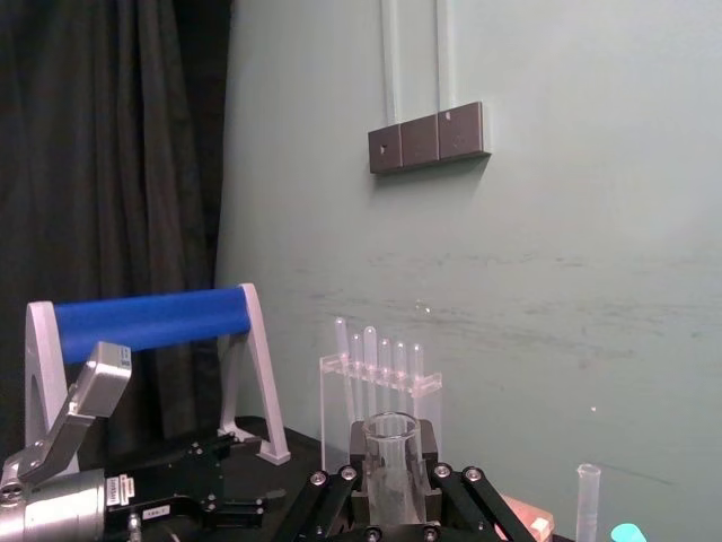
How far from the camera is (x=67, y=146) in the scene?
1.033m

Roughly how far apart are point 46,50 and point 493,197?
1079 mm

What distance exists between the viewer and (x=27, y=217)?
3.304 feet

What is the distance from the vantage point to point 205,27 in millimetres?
1223

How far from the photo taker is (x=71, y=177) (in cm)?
103.1

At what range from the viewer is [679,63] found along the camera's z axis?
60.1 centimetres

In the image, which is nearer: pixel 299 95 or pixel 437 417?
pixel 437 417

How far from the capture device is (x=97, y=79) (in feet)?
3.343

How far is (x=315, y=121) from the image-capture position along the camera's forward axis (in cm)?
110.8

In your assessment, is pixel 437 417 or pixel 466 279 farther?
pixel 466 279

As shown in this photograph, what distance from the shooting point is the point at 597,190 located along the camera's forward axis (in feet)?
2.241

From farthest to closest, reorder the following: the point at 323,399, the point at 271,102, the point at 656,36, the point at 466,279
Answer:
the point at 271,102, the point at 466,279, the point at 656,36, the point at 323,399

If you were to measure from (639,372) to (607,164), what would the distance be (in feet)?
1.042

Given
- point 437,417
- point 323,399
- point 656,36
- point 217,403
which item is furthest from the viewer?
point 217,403

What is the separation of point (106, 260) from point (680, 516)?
1.175 m

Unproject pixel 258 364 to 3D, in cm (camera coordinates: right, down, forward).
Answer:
(-16.5, 13.3, 68.9)

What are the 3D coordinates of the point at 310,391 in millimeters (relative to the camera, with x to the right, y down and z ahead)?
(-148, 305, 1201)

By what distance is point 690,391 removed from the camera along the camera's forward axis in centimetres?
61.8

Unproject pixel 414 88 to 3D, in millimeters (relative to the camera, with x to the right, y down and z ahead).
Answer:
(99, -383, 895)

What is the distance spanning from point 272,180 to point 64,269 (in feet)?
1.814

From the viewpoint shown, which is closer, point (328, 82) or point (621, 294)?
point (621, 294)

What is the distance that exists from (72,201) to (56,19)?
0.435 m

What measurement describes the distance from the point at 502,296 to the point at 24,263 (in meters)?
1.047
